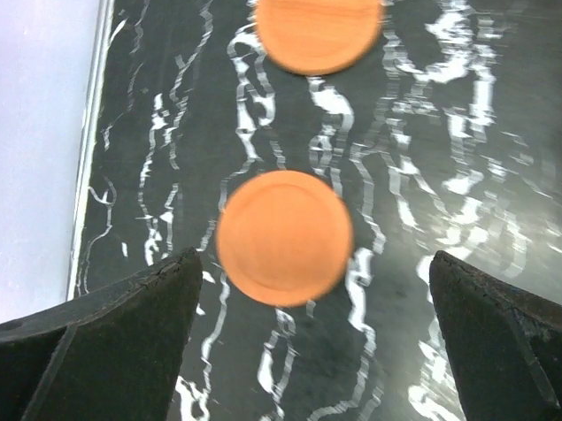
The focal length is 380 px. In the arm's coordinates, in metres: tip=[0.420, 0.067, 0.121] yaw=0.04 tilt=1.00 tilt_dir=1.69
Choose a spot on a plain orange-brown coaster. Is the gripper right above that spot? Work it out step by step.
Plain orange-brown coaster: at (284, 235)
Spot straight below the gripper: (334, 258)
Gap right in the image ≈ -0.033 m
Gap up in the image ≈ 0.014 m
Image right, in the arm's axes = (cos(yaw), sin(yaw)) = (cos(0.04), sin(0.04)) = (0.999, 0.040)
Image up, in the arm's axes = (-sin(yaw), cos(yaw)) = (-0.040, 0.999)
Move = gap right · image right + gap up · image up = -0.033 · (0.999, 0.040) + 0.014 · (-0.040, 0.999) = (-0.034, 0.013) m
New position = tip + move = (0.420, 0.067) + (-0.034, 0.013) = (0.386, 0.080) m
Length of the move = √((-0.034)² + 0.013²) = 0.036 m
Lined up (within 0.02 m)? 0.036 ≥ 0.02, so no
